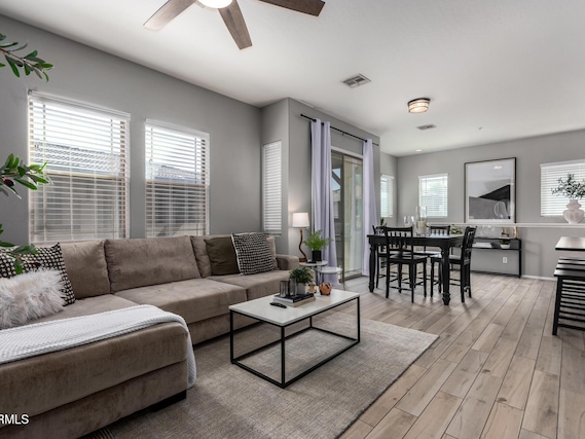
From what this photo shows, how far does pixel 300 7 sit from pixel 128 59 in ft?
6.96

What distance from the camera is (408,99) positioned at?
167 inches

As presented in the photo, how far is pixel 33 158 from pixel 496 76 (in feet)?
15.5

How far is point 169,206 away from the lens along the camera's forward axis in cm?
360

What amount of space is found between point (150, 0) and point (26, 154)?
1637 millimetres

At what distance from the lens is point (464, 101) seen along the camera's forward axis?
4287mm

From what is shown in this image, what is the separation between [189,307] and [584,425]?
2575mm

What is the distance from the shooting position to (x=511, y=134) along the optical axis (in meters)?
5.88

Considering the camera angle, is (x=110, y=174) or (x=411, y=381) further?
(x=110, y=174)

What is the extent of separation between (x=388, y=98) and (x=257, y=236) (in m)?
2.54

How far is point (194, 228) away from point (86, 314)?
72.6 inches

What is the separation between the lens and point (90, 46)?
9.69 feet

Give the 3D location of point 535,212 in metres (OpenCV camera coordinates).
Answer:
(4.59, -0.14, 6.06)

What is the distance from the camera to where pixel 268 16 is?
2.56 m

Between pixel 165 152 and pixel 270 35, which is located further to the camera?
pixel 165 152

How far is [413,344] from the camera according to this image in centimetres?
274

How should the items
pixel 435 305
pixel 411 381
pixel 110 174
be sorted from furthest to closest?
1. pixel 435 305
2. pixel 110 174
3. pixel 411 381

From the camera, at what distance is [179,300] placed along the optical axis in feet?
8.17

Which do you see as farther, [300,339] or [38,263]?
[300,339]

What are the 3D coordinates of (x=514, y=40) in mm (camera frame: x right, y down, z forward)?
(1974, -1592, 2846)

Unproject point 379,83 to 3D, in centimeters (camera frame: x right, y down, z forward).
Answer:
(104, -163, 379)

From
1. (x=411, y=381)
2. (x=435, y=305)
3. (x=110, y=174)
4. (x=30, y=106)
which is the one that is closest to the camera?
(x=411, y=381)

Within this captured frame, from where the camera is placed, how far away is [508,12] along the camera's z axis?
2485mm
